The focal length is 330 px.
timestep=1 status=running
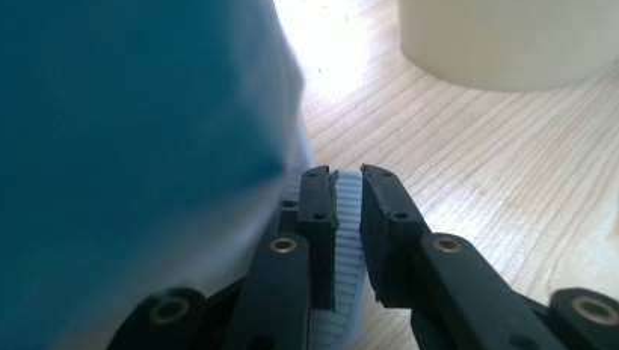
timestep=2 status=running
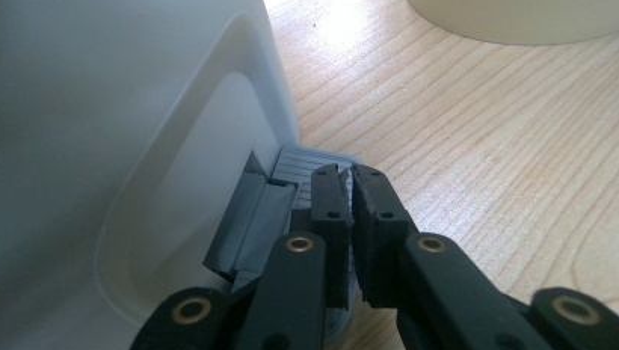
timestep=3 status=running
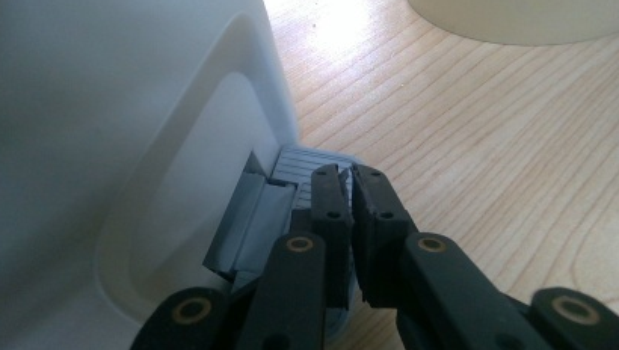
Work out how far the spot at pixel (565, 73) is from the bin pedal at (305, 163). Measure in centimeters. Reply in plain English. That's roughly 12.4 cm.
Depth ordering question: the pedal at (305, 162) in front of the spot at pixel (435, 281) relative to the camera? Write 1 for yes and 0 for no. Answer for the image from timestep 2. 0
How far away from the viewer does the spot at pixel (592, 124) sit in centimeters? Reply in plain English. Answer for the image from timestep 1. Around 15.8 cm.
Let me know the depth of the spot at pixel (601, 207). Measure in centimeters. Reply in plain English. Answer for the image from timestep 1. Looks like 13.4 cm.
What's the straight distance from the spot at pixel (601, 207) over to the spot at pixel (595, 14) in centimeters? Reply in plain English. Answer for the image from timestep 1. My estimate is 8.7 cm.
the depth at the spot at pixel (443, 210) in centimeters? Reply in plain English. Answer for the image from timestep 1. The camera is 14.7 cm from the spot at pixel (443, 210).
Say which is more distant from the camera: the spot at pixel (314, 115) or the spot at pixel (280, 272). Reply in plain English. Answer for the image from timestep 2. The spot at pixel (314, 115), it's more distant.
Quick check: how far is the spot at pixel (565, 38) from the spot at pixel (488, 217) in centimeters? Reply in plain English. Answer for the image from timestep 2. They're about 10.2 cm apart.
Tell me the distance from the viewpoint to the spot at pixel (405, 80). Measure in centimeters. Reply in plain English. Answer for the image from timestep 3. 15.9 cm or so.
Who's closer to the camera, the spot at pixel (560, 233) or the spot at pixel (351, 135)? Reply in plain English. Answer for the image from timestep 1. Looks like the spot at pixel (560, 233).
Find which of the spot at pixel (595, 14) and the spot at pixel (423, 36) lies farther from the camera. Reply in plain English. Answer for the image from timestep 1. The spot at pixel (423, 36) sits farther back.
